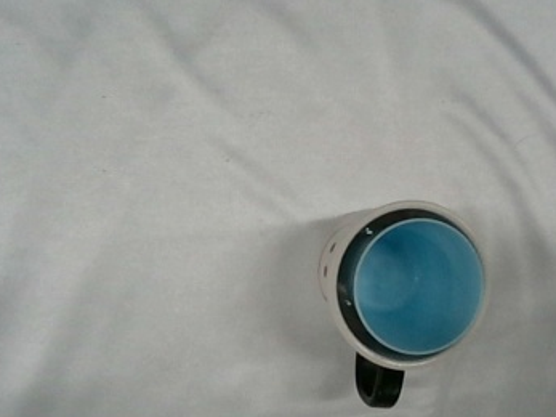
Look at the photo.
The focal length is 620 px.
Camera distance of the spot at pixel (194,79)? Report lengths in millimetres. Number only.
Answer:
414
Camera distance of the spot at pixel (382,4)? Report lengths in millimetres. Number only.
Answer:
424
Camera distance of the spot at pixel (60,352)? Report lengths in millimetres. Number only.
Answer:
406
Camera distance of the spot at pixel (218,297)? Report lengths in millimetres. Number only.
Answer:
414
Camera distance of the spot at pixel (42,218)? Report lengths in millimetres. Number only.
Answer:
406
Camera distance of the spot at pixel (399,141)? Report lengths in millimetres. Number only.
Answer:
425
